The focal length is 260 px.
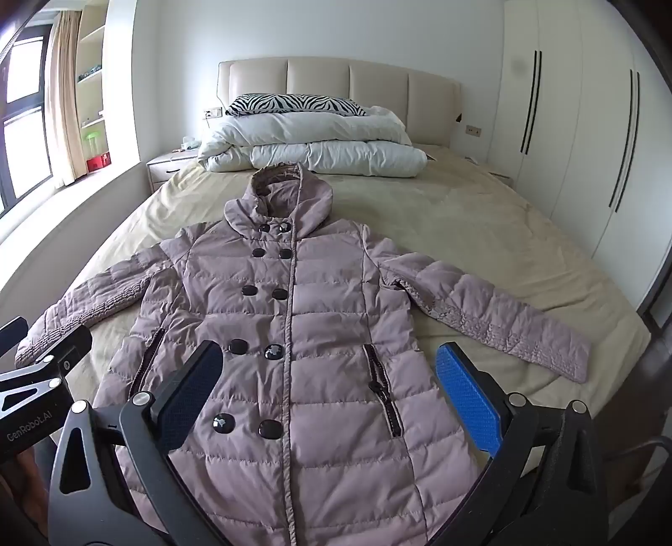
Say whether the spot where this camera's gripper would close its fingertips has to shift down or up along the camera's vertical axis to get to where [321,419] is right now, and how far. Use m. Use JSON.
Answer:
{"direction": "down", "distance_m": 0.123}

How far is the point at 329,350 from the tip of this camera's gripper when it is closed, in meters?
0.202

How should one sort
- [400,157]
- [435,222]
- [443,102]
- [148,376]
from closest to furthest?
[148,376], [435,222], [400,157], [443,102]

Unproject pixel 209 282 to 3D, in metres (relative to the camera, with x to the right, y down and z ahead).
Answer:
(-0.193, 0.021, 0.391)

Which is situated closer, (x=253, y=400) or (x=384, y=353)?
(x=253, y=400)

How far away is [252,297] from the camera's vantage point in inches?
14.82

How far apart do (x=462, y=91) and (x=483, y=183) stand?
44.93 inches

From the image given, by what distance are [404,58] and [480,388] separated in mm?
2039

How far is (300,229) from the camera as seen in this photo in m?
0.508

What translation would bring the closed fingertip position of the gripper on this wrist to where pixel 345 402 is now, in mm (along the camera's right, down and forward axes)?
(18, 111, 134)

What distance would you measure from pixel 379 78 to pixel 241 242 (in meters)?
1.568

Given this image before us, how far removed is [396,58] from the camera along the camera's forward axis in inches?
51.86

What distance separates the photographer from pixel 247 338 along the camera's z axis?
31.9 centimetres

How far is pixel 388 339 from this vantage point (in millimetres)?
333

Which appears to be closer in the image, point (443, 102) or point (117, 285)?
point (117, 285)

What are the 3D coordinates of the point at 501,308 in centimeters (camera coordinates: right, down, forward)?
(31.8, 7.1, 39.6)

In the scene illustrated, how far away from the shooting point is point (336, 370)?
29.7cm

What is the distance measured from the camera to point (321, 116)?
30.98 inches

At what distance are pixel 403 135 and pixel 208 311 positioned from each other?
85.9cm

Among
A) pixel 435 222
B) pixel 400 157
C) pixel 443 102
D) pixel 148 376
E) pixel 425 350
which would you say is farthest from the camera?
pixel 443 102

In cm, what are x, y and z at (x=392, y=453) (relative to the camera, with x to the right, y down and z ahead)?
(6.6, 18.8, 21.2)

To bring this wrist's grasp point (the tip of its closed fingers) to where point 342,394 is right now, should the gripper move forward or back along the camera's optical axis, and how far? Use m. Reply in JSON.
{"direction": "forward", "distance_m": 0.142}

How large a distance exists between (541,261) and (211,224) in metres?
0.850

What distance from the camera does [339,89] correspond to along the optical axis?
138.0 cm

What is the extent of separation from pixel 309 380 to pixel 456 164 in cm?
136.7

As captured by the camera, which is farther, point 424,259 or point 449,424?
point 424,259

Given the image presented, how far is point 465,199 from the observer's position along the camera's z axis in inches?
31.66
